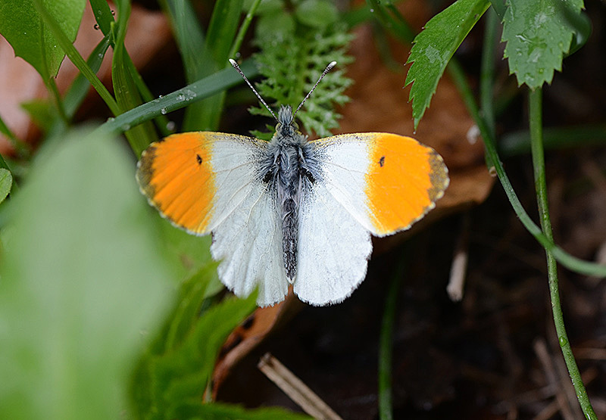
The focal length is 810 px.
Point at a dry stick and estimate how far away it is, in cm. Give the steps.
Location: (459, 262)
Edges: (454, 301), (466, 213)
Size in the image = √((466 - 454)² + (301 - 213)²) = 89 px
Real size ≈ 1.4 cm
Distance = focal length × real size / size in the image = 810 × 1.4 / 89 = 12.7 cm
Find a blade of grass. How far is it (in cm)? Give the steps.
Location: (179, 98)
Edges: (99, 129), (255, 67)
Size in the image = √((255 - 99)² + (129 - 67)²) = 168 px
Real size ≈ 2.3 cm
Distance = focal length × real size / size in the image = 810 × 2.3 / 168 = 11.1 cm
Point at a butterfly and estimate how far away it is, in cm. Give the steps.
Location: (291, 203)
Edges: (148, 198), (434, 205)
Size in the image = √((434 - 148)² + (205 - 198)²) = 286 px
Real size ≈ 3.8 cm
Distance = focal length × real size / size in the image = 810 × 3.8 / 286 = 10.8 cm
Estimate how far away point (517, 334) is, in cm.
14.0
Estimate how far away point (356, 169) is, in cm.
11.1
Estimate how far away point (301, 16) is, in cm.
12.6
